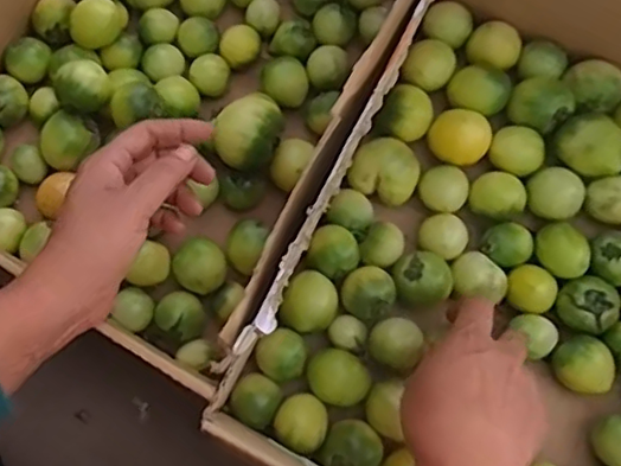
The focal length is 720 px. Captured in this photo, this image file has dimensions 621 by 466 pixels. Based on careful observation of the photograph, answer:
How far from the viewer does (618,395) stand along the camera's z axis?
495 millimetres

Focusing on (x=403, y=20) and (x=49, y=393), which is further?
(x=49, y=393)

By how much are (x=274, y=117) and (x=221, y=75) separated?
0.239 ft

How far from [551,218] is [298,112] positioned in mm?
188

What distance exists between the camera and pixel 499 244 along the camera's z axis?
19.93 inches

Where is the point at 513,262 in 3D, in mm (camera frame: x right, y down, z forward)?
(130, 18, 507)

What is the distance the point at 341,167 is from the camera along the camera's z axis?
41.9cm

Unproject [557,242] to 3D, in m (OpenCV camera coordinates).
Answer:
(0.157, 0.004, 0.503)

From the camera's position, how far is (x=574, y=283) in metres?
0.500

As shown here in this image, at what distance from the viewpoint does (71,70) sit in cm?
46.5

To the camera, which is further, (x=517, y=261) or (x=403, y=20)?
(x=517, y=261)

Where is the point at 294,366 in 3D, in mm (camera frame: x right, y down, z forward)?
(-13, 84, 471)

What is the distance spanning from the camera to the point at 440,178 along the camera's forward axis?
1.666ft

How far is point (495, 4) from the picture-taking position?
523 millimetres

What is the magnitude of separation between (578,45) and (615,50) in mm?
23

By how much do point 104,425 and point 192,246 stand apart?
0.494 feet

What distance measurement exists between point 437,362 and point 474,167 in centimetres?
16.8

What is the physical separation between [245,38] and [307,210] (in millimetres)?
177

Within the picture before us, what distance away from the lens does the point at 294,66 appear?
521 millimetres

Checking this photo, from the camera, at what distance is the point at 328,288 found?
0.479 metres
